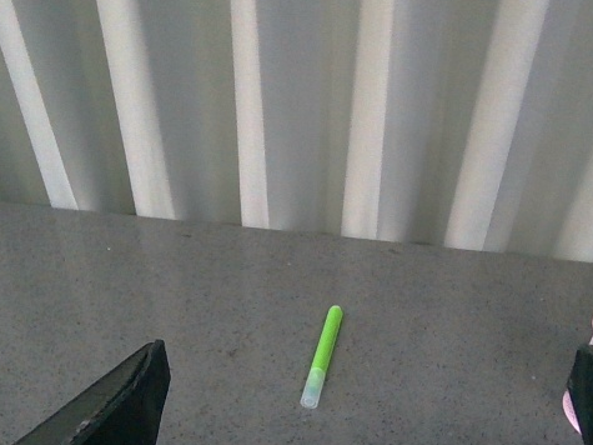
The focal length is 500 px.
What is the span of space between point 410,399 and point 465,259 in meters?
0.268

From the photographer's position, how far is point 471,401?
432mm

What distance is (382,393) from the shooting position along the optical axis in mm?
440

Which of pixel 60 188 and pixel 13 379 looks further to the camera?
pixel 60 188

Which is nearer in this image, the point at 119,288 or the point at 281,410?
the point at 281,410

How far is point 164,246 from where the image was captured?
0.666 m

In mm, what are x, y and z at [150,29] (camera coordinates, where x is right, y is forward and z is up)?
(-169, 601, 222)

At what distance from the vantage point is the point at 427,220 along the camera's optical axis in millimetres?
697

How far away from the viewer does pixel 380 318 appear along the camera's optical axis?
1.758 feet

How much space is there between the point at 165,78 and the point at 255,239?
0.232 metres

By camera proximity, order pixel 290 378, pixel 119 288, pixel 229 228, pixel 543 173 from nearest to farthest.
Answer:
pixel 290 378
pixel 119 288
pixel 543 173
pixel 229 228

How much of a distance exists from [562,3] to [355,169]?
28.8 cm

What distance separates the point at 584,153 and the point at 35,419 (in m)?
0.668

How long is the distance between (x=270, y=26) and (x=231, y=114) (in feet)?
0.435

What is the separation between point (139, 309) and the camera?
0.546 metres

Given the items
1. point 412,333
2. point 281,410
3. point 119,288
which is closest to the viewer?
point 281,410

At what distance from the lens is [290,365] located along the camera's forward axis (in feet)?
1.548

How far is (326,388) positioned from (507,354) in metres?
0.192

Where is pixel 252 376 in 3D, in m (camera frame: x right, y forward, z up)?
(-0.041, 0.458, -0.144)

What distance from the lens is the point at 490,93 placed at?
0.573m

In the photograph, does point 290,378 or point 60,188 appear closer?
point 290,378

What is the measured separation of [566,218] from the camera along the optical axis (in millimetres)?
665

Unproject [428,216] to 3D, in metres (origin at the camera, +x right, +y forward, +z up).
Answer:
(0.186, 0.695, 0.007)
